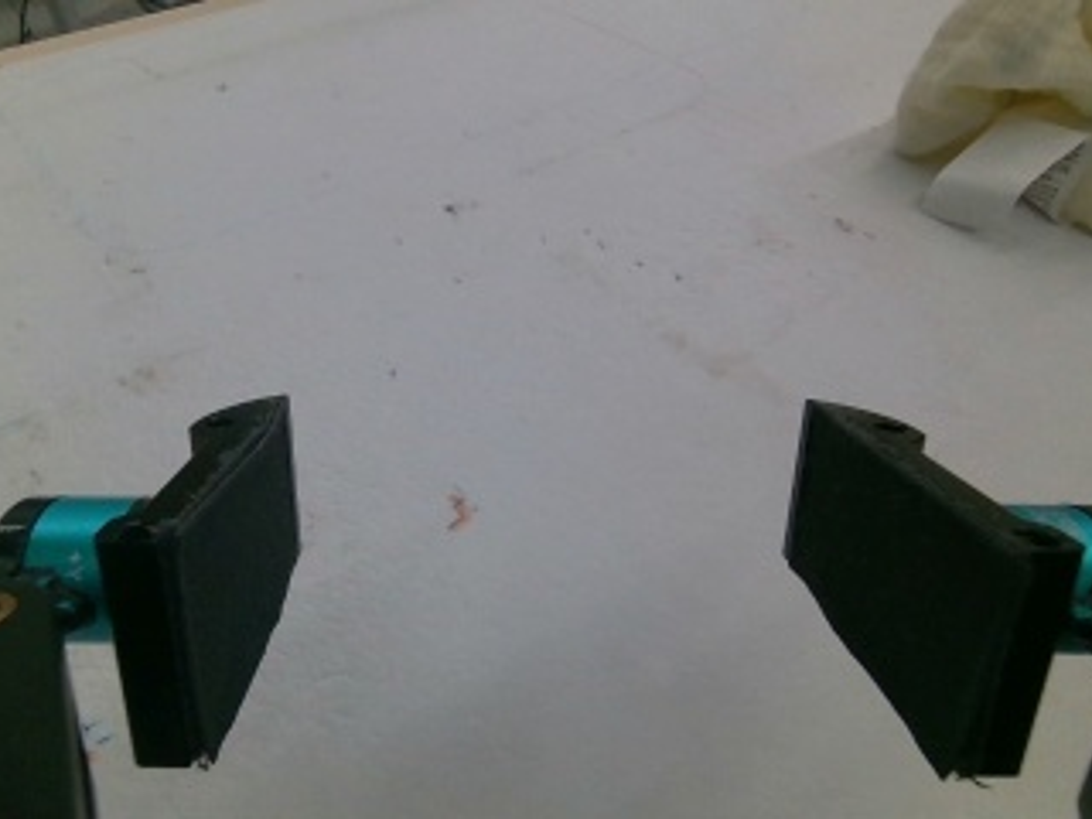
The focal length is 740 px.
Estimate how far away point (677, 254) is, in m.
0.262
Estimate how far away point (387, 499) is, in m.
0.186
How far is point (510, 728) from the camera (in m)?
0.147
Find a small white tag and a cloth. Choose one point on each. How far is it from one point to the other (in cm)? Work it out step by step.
Small white tag: at (1025, 162), depth ≈ 27.0 cm
Cloth: at (1080, 63), depth ≈ 26.2 cm
Difference across the image ≈ 3.5 cm
Depth difference = 27.0 − 26.2 = 0.8 cm
Straight-line distance = √(difference across the image² + depth difference²) = √(3.5² + 0.8²) = 3.6 cm
